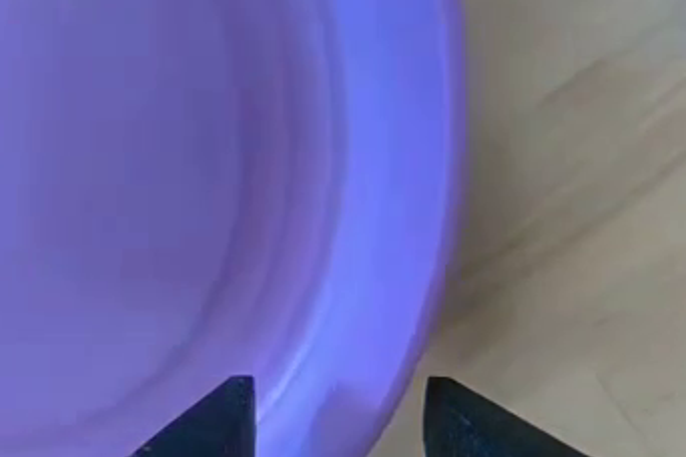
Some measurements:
**Question:** Looking at the image, does the purple plate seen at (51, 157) sit to the right of the end effector?
**Answer:** No

**Question:** Find how much the purple plate is above or below the end effector axis, per the wrist camera. Measure in centimetres. Number only. Use signs: + is down.
**Answer:** -3.9

**Question:** Tell me how much farther the gripper must advance to line up with the purple plate. Measure in centimetres. Number only.
**Answer:** 2.0

